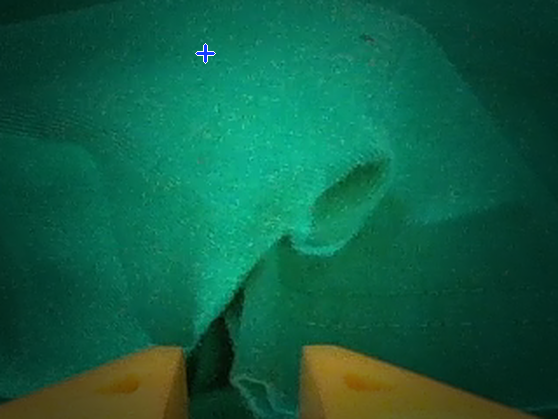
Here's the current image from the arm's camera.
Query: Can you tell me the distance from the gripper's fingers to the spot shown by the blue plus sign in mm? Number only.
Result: 50
